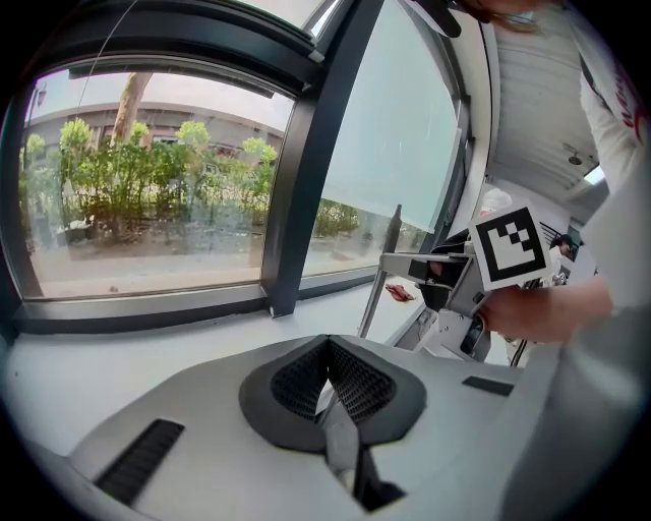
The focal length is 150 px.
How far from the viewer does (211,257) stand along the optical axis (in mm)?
382

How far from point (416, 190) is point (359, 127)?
70.9cm

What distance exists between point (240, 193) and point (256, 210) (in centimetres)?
6.5

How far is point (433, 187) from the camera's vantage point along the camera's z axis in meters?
1.149

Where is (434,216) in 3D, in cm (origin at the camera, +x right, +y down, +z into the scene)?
(115.0, -46.3, 141.4)

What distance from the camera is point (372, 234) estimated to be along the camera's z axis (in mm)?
838

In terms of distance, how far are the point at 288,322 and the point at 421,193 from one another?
48.53 inches

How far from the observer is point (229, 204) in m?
0.358

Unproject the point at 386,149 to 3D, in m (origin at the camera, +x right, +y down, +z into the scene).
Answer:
(0.262, -0.493, 0.573)

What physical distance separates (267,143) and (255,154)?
0.041 meters

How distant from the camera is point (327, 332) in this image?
0.453 meters

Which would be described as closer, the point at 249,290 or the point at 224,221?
the point at 224,221

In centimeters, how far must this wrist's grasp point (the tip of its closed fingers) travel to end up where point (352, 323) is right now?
46.0

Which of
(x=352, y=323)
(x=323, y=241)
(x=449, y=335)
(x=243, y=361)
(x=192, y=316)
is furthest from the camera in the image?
(x=323, y=241)

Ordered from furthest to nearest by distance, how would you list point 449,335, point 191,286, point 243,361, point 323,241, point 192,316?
point 323,241 > point 191,286 > point 192,316 > point 449,335 > point 243,361

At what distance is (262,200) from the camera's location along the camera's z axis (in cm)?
40.8

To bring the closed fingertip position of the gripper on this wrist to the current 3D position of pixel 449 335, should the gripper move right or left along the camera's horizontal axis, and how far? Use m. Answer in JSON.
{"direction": "right", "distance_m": 0.132}

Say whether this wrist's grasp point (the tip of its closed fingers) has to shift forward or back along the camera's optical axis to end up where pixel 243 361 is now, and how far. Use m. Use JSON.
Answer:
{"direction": "back", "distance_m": 0.037}

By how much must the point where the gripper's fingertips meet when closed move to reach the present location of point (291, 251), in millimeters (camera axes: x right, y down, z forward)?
(-97, -72, 266)

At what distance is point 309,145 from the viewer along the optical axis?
0.276 meters

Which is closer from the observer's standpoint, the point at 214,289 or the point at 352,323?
the point at 214,289

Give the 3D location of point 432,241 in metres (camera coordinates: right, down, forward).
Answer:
(1.200, -0.202, 1.539)

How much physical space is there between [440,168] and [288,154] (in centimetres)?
151.1

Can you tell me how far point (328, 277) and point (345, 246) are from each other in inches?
6.88

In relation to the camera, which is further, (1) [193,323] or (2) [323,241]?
(2) [323,241]

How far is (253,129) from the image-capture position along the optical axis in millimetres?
300

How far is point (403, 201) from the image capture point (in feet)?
2.858
